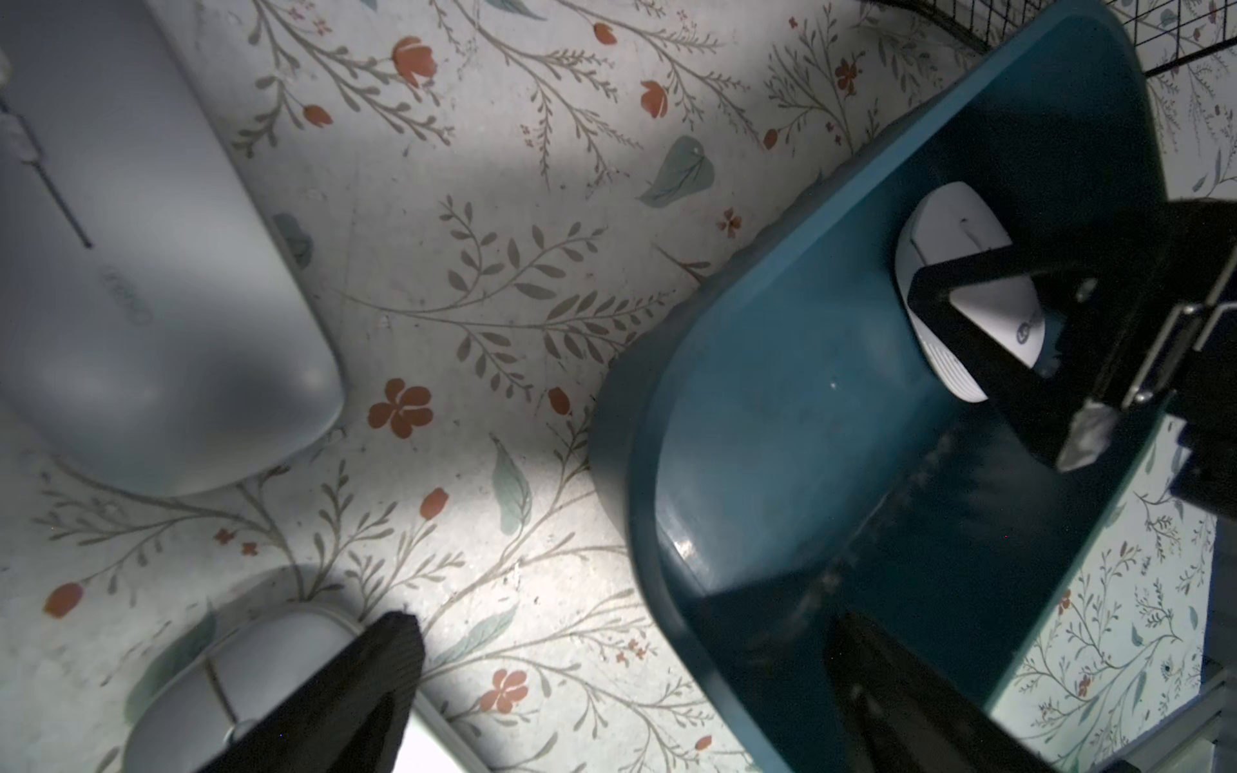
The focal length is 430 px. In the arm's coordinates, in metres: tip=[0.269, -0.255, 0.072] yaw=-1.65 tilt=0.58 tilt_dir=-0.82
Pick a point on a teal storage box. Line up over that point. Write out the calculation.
Teal storage box: at (805, 435)
Where the gripper would land: (548, 535)
Gap right in the picture ≈ 0.108 m
Gap up in the picture ≈ 0.027 m
Picture right, in the arm's axes = (cos(yaw), sin(yaw)) = (cos(-1.65), sin(-1.65)) = (-0.079, -0.997)
Picture up, in the arm's axes = (-sin(yaw), cos(yaw)) = (0.997, -0.079)
Move = gap right × picture right + gap up × picture up = 0.108 × (-0.079, -0.997) + 0.027 × (0.997, -0.079) = (0.018, -0.110) m
New position = tip + move = (0.269, -0.255) + (0.018, -0.110) = (0.287, -0.365) m
Length of the move = √(0.018² + (-0.110)²) = 0.111 m
Already lined up (within 0.02 m)? 0.111 ≥ 0.02, so no
